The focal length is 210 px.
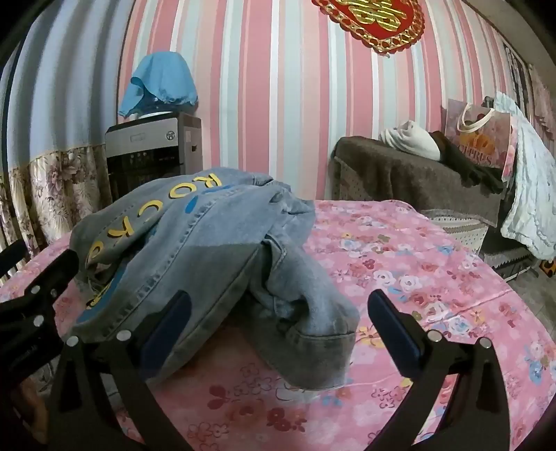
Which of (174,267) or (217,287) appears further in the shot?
(174,267)

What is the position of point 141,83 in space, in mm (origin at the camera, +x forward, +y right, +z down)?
(558, -532, -565)

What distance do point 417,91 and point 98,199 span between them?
172.4 cm

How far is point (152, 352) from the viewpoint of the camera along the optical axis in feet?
0.200

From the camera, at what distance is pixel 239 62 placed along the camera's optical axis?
0.781 meters

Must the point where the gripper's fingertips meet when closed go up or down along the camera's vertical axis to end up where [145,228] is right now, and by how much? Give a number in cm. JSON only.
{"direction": "up", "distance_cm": 3.7}

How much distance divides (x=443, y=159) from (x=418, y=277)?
719mm

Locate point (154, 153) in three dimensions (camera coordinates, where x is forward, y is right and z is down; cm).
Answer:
(64.6, -45.0, -27.0)

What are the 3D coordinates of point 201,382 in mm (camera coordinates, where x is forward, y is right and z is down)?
(136, -65, 128)

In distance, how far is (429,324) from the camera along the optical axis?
0.177 metres

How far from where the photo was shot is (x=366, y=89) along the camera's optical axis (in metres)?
0.851

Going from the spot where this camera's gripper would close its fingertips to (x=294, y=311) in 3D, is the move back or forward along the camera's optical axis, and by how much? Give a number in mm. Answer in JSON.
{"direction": "forward", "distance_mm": 32}

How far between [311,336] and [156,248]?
191mm

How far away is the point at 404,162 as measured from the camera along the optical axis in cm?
56.3

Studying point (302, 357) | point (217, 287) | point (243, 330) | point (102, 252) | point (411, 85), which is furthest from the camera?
point (411, 85)

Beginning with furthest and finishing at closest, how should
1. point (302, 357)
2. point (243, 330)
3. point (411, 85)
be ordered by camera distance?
1. point (411, 85)
2. point (243, 330)
3. point (302, 357)

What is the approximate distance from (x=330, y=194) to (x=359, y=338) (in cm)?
96.6

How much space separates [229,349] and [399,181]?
0.643 meters

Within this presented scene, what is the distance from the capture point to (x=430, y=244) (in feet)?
1.144

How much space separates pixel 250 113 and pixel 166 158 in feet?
1.501

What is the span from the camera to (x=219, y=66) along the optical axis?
78.0cm

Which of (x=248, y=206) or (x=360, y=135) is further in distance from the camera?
(x=360, y=135)

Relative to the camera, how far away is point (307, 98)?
875mm

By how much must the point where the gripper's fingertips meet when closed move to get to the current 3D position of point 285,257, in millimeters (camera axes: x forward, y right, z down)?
(30, 4, -14)

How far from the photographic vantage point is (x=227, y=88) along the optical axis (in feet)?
2.741

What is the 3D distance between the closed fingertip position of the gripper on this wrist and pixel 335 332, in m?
0.052

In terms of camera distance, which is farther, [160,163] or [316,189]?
[316,189]
